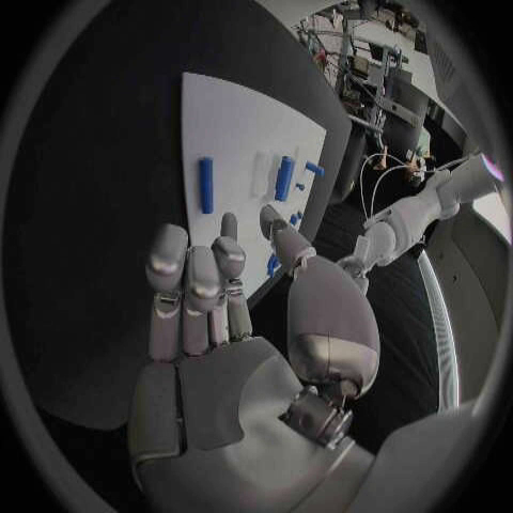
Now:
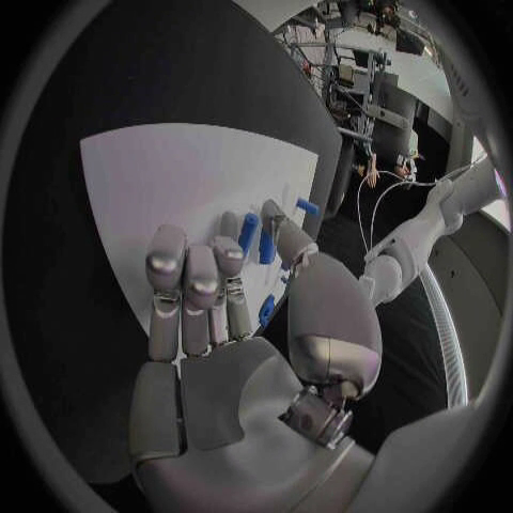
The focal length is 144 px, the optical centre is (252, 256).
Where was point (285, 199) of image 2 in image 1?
[297, 158]
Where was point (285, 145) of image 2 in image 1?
[299, 114]
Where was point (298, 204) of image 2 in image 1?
[308, 167]
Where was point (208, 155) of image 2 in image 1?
[250, 106]
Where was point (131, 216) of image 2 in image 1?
[202, 126]
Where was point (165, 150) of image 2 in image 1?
[227, 94]
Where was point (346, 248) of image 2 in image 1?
[352, 236]
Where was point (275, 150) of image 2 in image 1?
[291, 115]
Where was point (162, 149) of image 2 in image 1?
[226, 93]
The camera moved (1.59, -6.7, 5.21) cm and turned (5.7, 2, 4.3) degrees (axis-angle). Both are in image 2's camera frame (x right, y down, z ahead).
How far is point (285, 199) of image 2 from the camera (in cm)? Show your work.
Same point in image 1: (297, 158)
Lens distortion: too large to triangulate
Depth by eye ~ 23.3 cm
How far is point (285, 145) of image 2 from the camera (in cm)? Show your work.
Same point in image 1: (299, 114)
Lens distortion: too large to triangulate
Depth by eye ~ 17.8 cm
